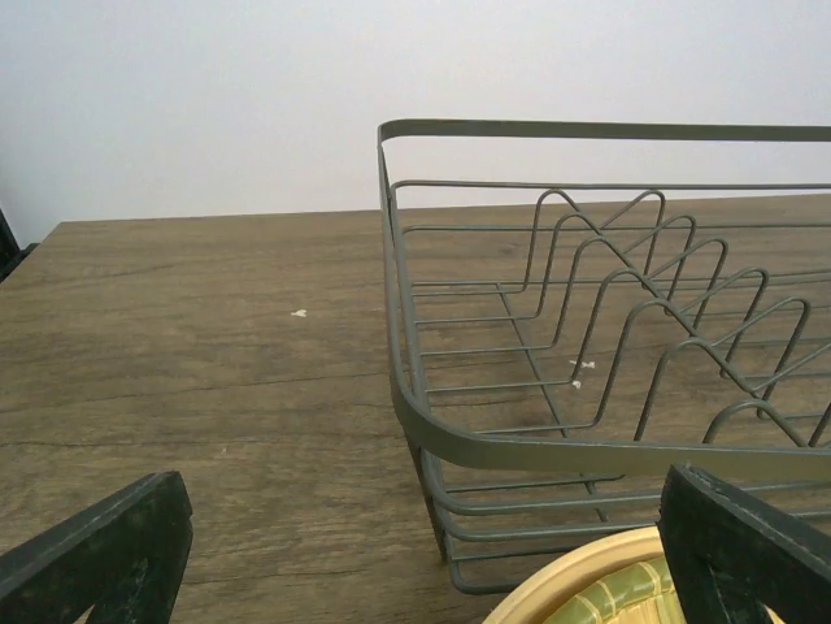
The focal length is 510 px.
[request] Estimate the left/right move needed to align the gripper with the dish rack near (581, 347).
[reply] Right by 10.0 cm
[request] How far does the hand need to go straight ahead to be even with the dish rack near (581, 347)?
[reply] 21.0 cm
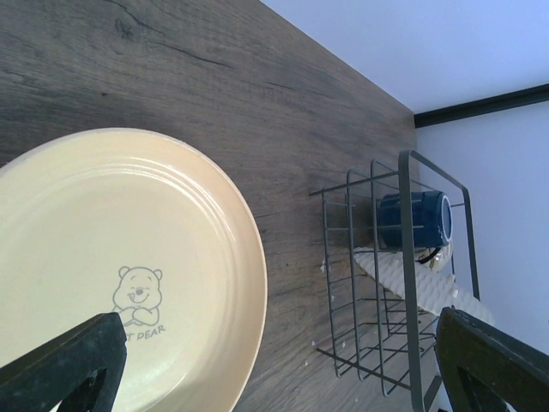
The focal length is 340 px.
[request] Estimate the left/right move needed to align the gripper with the dish rack near (366, 330).
[reply] Right by 12.8 cm
[request] How far does the hand need to go straight ahead to be even with the dish rack near (366, 330)?
[reply] 29.4 cm
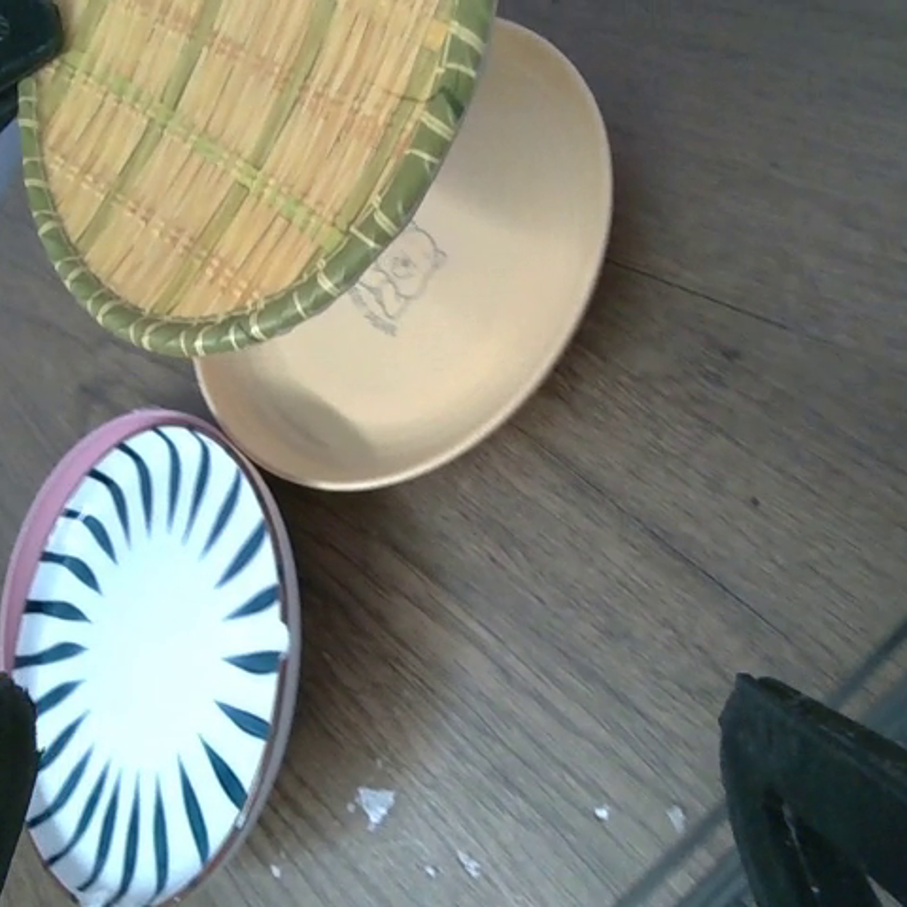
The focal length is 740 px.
[request] Estimate the left/right move needed to align the gripper with the plate near (397, 378).
[reply] Right by 0.8 cm
[request] How far does the hand need to go straight ahead to be even with the plate near (397, 378)?
[reply] 22.0 cm
